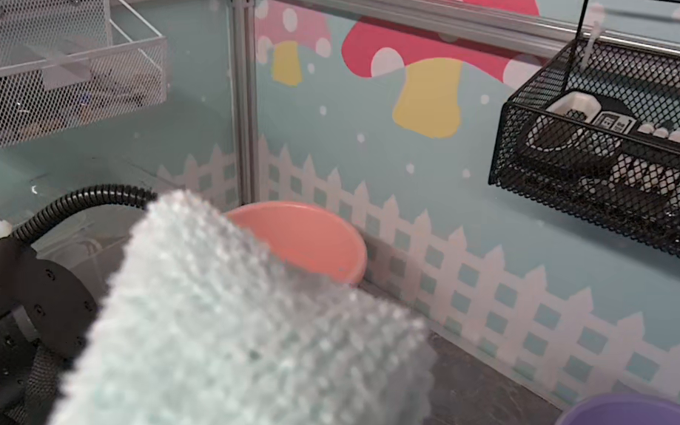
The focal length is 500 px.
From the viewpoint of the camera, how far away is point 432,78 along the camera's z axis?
2.415 ft

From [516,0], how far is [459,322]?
438 millimetres

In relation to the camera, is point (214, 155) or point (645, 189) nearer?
point (645, 189)

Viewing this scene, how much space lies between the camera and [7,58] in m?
0.624

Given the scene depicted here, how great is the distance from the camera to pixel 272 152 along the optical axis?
0.999m

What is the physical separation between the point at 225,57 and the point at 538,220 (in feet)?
1.911

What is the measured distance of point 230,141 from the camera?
0.990 m

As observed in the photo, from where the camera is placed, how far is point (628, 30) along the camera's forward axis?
1.810 ft

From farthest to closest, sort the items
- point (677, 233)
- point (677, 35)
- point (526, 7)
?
point (526, 7), point (677, 35), point (677, 233)

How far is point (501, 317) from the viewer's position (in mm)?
763

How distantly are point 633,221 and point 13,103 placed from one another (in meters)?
0.611

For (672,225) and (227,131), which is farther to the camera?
(227,131)

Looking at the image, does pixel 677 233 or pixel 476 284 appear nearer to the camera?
pixel 677 233

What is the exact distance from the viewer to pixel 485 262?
757mm

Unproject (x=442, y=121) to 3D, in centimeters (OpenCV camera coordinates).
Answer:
(14.3, -11.6, 74.4)

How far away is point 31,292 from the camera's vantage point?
0.748 feet

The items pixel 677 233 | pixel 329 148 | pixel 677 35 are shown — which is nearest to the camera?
pixel 677 233

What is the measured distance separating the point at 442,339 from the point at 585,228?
10.22 inches

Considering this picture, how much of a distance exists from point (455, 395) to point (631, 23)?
0.460 meters

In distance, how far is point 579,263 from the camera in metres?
0.670

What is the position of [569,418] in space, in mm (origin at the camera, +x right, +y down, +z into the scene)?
(209, 178, 453)

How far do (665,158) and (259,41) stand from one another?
0.695 m

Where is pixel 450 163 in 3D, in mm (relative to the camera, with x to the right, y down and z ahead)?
(157, -62, 754)
